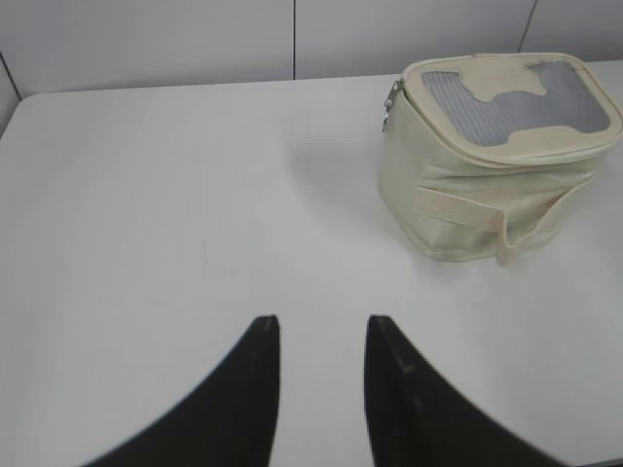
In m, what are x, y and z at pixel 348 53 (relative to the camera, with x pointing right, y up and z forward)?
(0.058, 0.253, 0.743)

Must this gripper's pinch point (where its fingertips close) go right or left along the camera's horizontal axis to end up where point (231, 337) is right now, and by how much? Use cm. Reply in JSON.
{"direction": "left", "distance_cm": 7.0}

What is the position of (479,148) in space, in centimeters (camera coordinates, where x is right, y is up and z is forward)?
(13.2, 5.4, 37.7)

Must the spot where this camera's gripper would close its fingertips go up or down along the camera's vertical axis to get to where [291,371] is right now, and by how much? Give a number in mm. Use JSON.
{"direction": "down", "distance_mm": 86}

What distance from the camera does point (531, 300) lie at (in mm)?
435

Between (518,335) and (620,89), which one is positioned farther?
(620,89)

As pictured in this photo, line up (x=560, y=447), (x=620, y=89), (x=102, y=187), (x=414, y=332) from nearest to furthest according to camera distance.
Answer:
(x=560, y=447) → (x=414, y=332) → (x=102, y=187) → (x=620, y=89)

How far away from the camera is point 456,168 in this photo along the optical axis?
392mm

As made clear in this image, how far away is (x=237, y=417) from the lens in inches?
2.93

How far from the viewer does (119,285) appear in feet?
1.435

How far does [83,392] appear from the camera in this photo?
14.41 inches

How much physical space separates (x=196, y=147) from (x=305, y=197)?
0.526ft

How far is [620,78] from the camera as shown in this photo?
2.414 feet

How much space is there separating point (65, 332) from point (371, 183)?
33.8 cm

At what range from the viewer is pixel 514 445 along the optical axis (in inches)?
2.68

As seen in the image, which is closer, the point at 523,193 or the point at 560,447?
the point at 560,447

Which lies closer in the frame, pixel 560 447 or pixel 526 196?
pixel 560 447

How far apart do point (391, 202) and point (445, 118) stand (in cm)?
12.7

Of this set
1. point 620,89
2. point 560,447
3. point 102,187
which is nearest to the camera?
point 560,447

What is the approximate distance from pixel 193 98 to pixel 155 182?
181mm

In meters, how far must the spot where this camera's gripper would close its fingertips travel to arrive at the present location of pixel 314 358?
0.281

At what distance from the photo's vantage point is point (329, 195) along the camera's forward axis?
0.533m

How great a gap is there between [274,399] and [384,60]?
2.388 feet

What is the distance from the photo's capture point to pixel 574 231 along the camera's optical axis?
1.636 feet

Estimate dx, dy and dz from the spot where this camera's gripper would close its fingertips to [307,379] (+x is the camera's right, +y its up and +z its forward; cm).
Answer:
(-0.6, -9.2, 25.5)

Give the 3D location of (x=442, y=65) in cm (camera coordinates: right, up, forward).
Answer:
(12.7, 14.7, 46.6)

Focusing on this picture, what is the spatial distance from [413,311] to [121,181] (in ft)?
1.142
